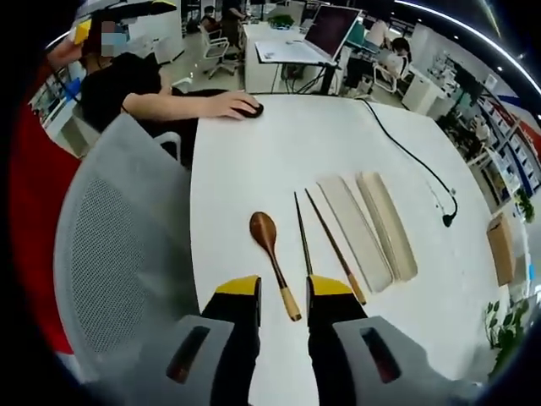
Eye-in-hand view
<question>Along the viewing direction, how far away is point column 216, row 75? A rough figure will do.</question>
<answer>approx. 2.32 metres</answer>
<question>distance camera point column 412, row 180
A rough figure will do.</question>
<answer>approx. 0.38 metres</answer>
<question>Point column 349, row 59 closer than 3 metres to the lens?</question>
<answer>yep</answer>
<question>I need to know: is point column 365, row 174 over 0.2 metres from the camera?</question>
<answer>yep</answer>
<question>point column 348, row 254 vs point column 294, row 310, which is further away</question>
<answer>point column 348, row 254</answer>
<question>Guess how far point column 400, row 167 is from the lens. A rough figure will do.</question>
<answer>approx. 0.40 metres</answer>
